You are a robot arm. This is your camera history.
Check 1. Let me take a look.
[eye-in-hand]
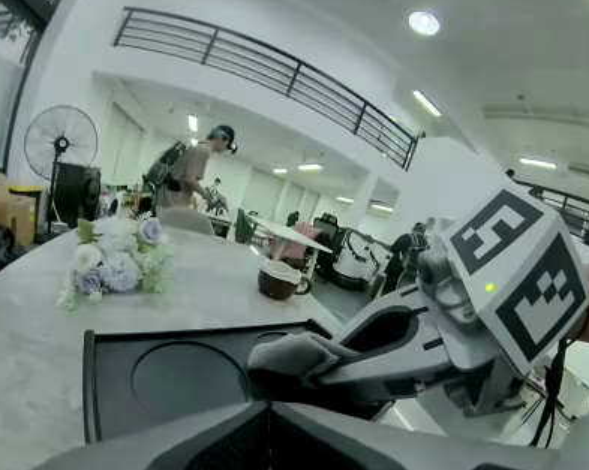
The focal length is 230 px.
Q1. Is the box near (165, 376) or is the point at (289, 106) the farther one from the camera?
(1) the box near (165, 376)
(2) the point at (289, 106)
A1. (2)

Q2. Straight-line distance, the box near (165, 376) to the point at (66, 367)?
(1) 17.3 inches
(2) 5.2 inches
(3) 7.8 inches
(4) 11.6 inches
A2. (2)

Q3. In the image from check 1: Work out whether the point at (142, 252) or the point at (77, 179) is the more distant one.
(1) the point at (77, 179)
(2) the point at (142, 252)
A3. (1)

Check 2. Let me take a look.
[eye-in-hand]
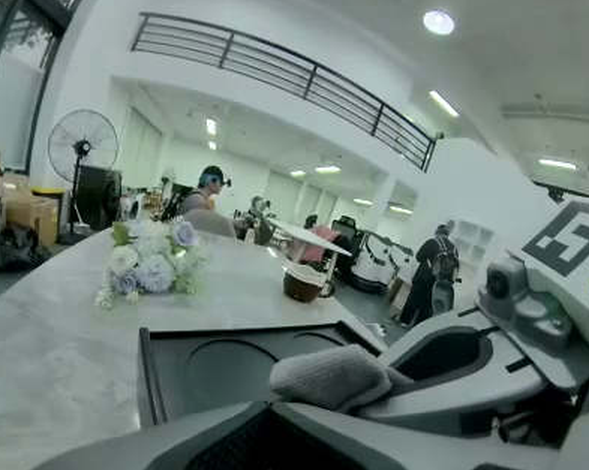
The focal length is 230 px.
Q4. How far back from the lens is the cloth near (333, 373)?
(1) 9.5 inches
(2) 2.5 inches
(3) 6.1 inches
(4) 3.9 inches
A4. (4)

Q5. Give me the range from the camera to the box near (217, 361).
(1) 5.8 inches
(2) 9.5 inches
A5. (1)

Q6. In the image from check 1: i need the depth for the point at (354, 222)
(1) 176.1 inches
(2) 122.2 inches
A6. (1)

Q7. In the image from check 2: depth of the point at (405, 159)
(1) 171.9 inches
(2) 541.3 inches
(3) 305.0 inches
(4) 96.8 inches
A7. (1)

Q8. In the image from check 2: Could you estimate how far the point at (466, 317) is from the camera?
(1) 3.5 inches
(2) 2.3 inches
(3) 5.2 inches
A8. (3)

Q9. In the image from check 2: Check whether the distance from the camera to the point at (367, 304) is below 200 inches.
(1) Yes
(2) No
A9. (1)

